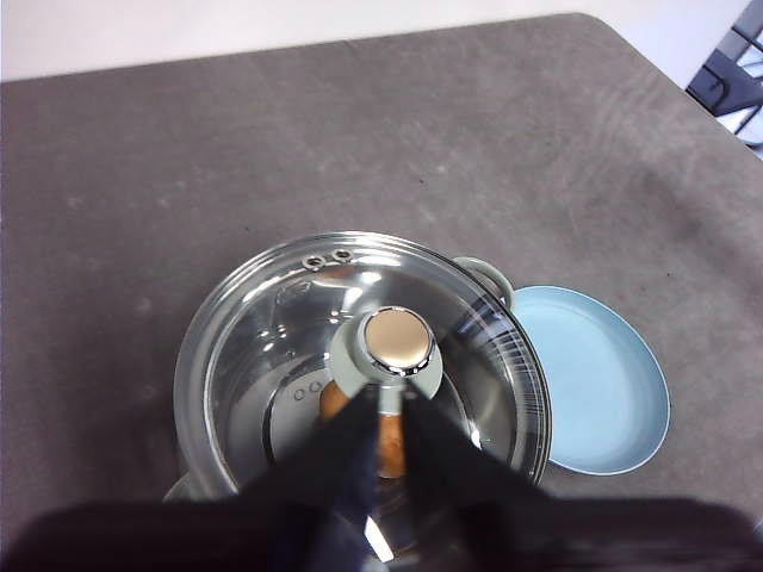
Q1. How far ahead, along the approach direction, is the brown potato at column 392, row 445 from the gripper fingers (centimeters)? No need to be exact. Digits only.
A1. 16

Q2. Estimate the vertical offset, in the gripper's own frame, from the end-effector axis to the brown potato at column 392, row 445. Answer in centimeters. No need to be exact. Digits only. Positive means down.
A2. 13

